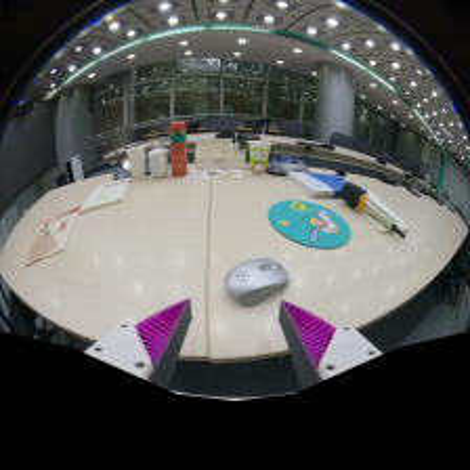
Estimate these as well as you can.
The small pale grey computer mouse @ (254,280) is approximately 2.4 inches in width.
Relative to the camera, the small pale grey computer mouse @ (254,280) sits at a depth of 9.6 inches.
